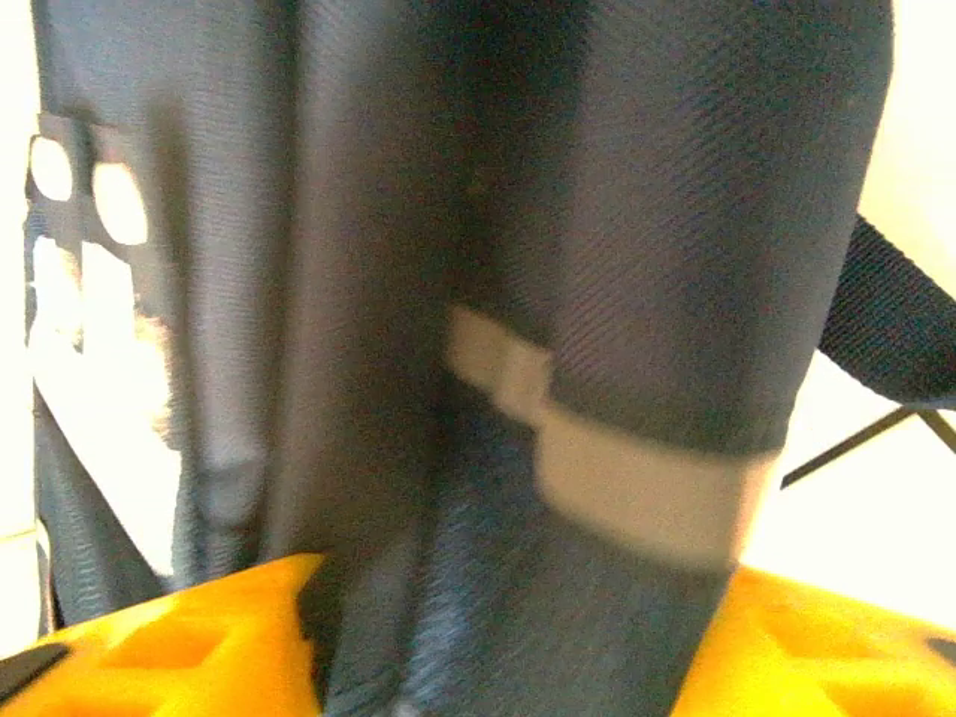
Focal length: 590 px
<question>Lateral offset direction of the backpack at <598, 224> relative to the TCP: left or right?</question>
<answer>To reach the backpack at <598, 224>, the hand has to go right.</answer>
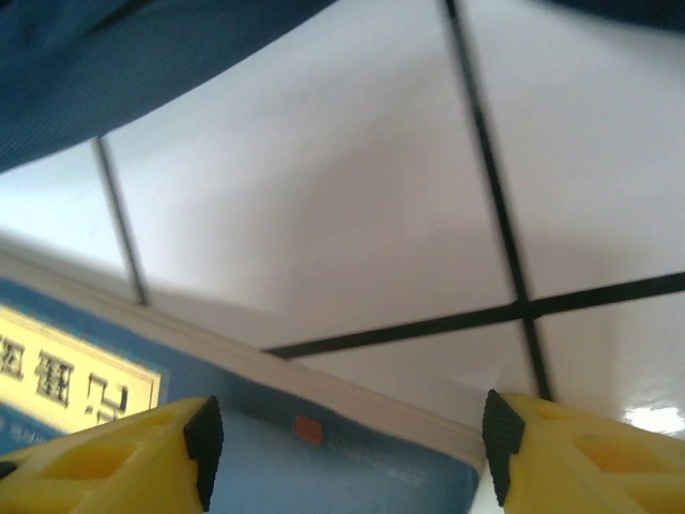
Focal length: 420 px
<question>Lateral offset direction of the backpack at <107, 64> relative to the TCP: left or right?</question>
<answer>To reach the backpack at <107, 64>, the hand has to go left.</answer>
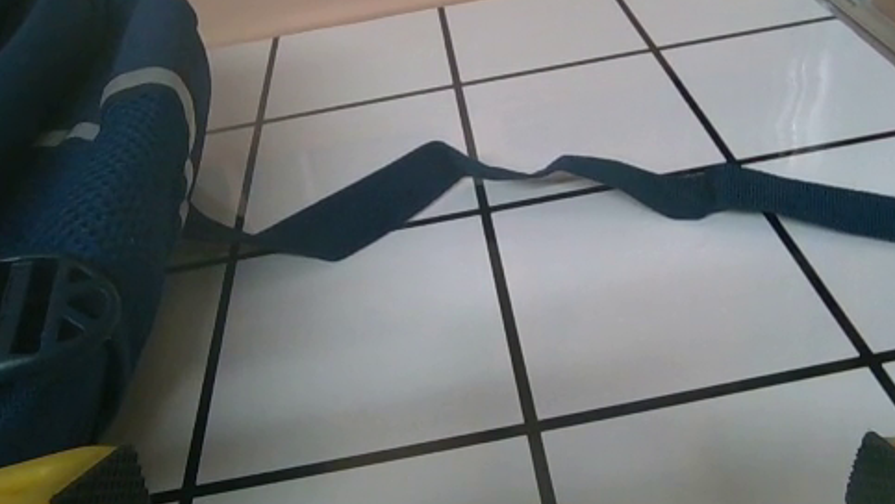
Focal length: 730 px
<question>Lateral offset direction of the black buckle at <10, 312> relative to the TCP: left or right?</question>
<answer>To reach the black buckle at <10, 312>, the hand has to go left.</answer>
